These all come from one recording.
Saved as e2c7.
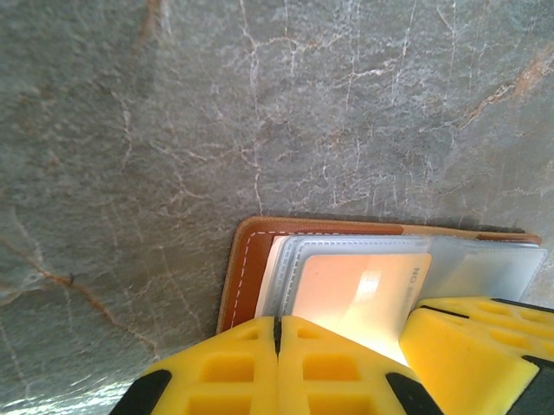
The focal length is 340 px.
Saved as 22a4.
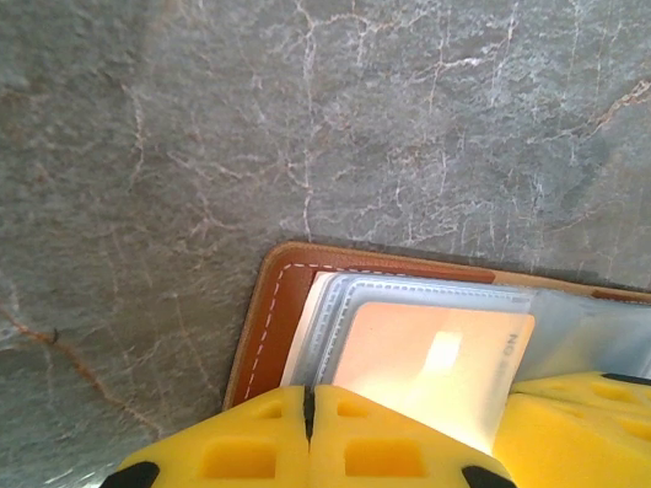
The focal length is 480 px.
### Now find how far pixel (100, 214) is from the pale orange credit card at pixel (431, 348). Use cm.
The actual distance between the pale orange credit card at pixel (431, 348) and pixel (100, 214) is close to 7.4 centimetres.

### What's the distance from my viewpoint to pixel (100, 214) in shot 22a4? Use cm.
The distance between the camera and pixel (100, 214) in shot 22a4 comes out to 6.7 centimetres.

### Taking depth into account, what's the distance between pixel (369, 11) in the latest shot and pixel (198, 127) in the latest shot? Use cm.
In the real scene, pixel (369, 11) in the latest shot and pixel (198, 127) in the latest shot are separated by 3.3 centimetres, point to point.

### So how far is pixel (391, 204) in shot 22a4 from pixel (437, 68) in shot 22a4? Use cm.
The distance of pixel (391, 204) in shot 22a4 from pixel (437, 68) in shot 22a4 is about 2.6 centimetres.

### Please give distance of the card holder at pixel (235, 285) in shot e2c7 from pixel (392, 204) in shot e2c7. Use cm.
Measured point to point, the card holder at pixel (235, 285) in shot e2c7 and pixel (392, 204) in shot e2c7 are 5.6 centimetres apart.

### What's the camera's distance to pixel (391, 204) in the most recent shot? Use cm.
Along the camera's viewing axis, pixel (391, 204) in the most recent shot is 9.3 centimetres out.

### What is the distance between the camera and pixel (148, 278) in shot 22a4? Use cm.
From where the picture was taken, pixel (148, 278) in shot 22a4 is about 7.4 centimetres away.

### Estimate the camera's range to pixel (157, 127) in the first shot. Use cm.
The z-distance from the camera to pixel (157, 127) in the first shot is 6.6 centimetres.

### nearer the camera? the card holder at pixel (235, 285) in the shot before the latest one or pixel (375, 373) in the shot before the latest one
In the comparison between the card holder at pixel (235, 285) in the shot before the latest one and pixel (375, 373) in the shot before the latest one, the closer to the camera is pixel (375, 373) in the shot before the latest one.

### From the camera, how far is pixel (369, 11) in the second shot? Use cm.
The camera sees pixel (369, 11) in the second shot at a depth of 7.5 centimetres.

